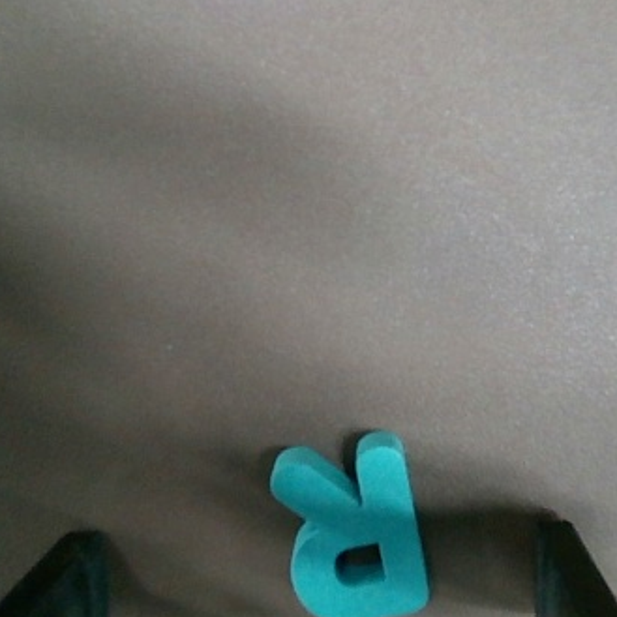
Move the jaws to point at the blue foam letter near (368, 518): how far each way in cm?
right: 1.0, up: 1.6
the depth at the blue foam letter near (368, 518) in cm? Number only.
13.6
